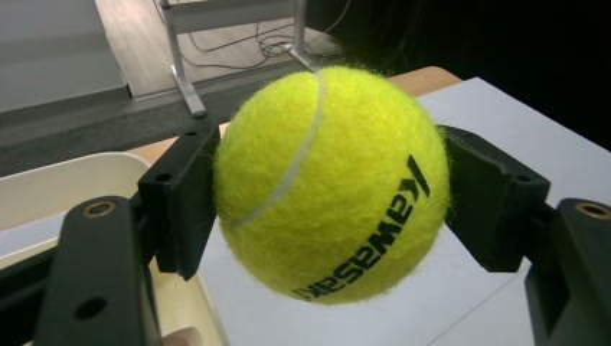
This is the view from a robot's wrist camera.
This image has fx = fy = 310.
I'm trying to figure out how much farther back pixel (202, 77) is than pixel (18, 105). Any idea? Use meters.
0.480 metres

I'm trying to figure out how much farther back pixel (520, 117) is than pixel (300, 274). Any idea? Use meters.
0.460 metres

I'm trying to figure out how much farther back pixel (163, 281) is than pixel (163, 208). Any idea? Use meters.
0.210 metres

